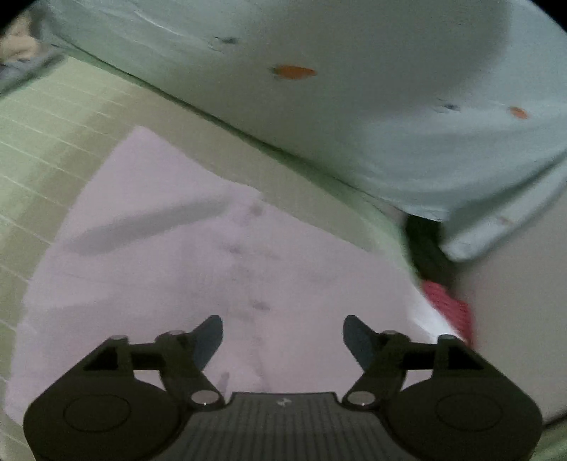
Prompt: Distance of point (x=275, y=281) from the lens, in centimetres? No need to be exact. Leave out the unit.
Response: 33

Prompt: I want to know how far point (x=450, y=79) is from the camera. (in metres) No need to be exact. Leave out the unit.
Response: 0.31

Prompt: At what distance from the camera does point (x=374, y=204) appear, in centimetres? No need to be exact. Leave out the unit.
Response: 64

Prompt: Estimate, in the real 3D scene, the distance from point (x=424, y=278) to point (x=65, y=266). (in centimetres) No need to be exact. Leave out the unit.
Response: 69

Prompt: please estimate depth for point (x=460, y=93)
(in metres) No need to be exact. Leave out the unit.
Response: 0.33

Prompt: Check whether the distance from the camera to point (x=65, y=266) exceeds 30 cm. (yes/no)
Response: no

